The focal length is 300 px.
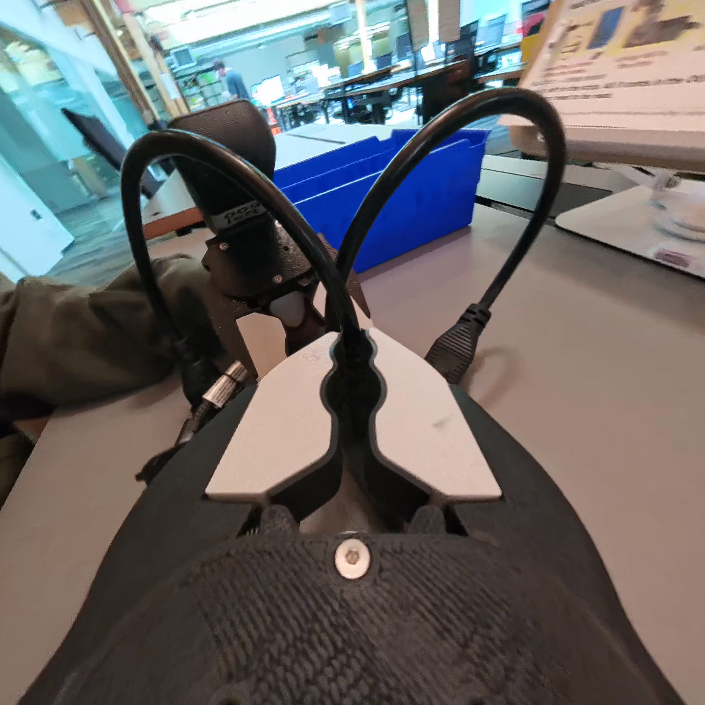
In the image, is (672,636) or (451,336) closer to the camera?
(672,636)

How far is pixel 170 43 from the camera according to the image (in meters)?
4.628

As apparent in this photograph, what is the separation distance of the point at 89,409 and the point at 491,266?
0.434 meters

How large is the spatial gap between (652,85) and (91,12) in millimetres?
5683

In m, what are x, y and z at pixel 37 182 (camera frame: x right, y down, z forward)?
(-4.176, -2.255, 3.918)

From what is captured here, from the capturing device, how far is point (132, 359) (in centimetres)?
28.5

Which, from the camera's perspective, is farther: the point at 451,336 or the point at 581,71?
the point at 581,71

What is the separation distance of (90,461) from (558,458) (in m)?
0.340

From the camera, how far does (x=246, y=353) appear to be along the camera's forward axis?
186mm

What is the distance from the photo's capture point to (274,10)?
4.789 m

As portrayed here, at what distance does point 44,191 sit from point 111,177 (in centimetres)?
91.2

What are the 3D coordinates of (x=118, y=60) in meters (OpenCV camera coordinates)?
(-2.835, -3.548, 3.588)

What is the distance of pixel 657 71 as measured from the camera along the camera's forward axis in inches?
7.94

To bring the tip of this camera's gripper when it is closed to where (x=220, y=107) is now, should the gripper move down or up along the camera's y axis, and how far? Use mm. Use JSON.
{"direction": "up", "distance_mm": 94}

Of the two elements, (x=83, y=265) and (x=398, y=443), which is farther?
(x=83, y=265)

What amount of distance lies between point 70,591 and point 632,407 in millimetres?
347

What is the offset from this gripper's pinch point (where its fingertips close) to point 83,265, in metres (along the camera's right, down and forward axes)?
(-3.109, -0.994, 3.270)

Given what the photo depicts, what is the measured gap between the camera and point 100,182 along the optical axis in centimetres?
446.8

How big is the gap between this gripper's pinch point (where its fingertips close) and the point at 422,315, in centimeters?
15.6

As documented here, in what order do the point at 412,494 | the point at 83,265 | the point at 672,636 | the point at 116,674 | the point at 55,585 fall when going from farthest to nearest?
1. the point at 83,265
2. the point at 55,585
3. the point at 672,636
4. the point at 412,494
5. the point at 116,674

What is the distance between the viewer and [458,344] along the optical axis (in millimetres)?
194

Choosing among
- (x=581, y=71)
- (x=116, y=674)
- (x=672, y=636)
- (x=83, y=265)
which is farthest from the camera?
(x=83, y=265)

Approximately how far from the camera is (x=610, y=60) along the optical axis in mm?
226

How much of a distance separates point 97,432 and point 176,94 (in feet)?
21.890

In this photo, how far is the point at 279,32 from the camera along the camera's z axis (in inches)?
194.10

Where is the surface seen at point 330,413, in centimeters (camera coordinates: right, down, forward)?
(-0.6, 1.7, 8.4)

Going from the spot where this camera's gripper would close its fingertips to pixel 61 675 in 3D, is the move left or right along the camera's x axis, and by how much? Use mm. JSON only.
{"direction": "left", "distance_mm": 41}
